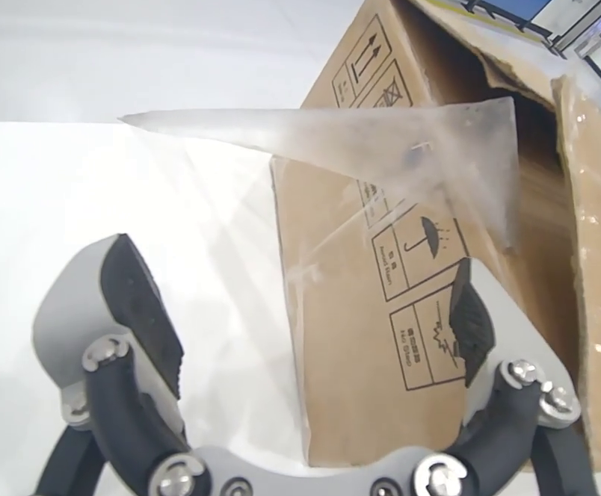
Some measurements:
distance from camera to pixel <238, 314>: 0.240 m
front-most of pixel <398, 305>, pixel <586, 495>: pixel <586, 495>
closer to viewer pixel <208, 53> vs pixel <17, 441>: pixel <17, 441>
